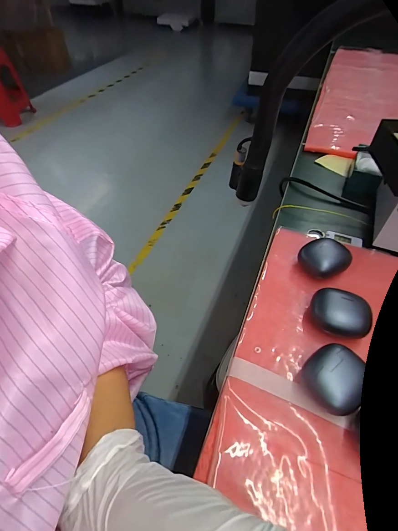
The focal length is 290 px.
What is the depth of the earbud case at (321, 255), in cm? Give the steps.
Endpoints: (297, 258), (352, 258)
Real size: about 6.6 cm
Apparent size = 352 - 297 = 55 px
Depth = focal length * real size / apparent size = 290 * 6.6 / 55 = 34.8 cm
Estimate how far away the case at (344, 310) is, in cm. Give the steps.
Endpoints: (308, 313), (372, 313)
Real size: about 6.5 cm
Apparent size = 372 - 308 = 64 px
Depth = focal length * real size / apparent size = 290 * 6.5 / 64 = 29.5 cm
